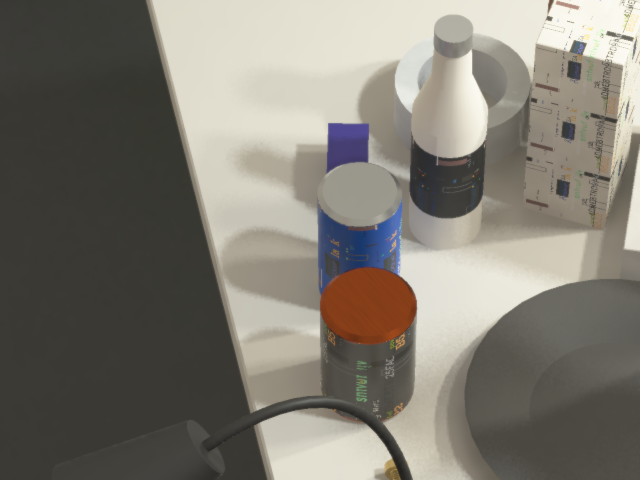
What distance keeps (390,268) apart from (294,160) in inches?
7.28

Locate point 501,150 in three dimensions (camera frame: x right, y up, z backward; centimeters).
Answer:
(15.3, 7.5, -227.1)

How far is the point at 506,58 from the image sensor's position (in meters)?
2.289

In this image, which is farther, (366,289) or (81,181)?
(81,181)

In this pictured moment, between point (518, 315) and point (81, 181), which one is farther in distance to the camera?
point (81, 181)

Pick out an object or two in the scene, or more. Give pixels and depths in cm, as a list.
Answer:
- can (368,340): 202.6 cm

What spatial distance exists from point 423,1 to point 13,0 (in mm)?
971

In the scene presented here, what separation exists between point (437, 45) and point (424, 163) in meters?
0.122

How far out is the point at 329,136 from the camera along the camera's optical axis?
224.5 cm

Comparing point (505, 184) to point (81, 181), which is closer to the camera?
point (505, 184)

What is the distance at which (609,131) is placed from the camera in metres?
2.138

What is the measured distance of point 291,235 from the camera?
2230 millimetres

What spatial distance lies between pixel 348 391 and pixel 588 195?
11.02 inches

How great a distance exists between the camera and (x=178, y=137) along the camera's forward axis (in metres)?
3.110

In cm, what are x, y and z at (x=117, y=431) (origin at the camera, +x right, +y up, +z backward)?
(-21.4, -20.2, -284.9)

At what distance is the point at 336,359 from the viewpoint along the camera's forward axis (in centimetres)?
205.7

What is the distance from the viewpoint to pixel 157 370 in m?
2.899

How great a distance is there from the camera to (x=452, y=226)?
7.207ft
